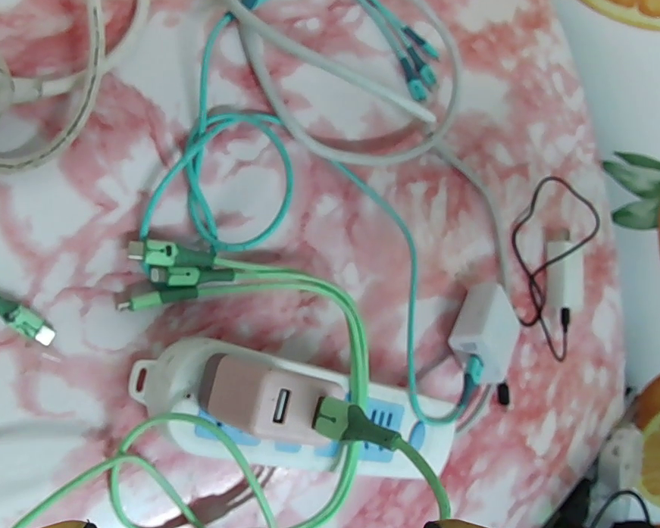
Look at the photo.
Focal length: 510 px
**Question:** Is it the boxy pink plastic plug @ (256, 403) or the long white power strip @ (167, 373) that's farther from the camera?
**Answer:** the long white power strip

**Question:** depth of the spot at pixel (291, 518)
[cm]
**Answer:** about 26 cm

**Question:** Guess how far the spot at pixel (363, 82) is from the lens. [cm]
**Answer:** about 28 cm

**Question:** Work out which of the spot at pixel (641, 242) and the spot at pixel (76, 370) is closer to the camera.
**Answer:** the spot at pixel (76, 370)

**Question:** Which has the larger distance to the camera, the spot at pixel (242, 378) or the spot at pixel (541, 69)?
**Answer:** the spot at pixel (541, 69)

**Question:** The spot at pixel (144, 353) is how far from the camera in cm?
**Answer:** about 22 cm

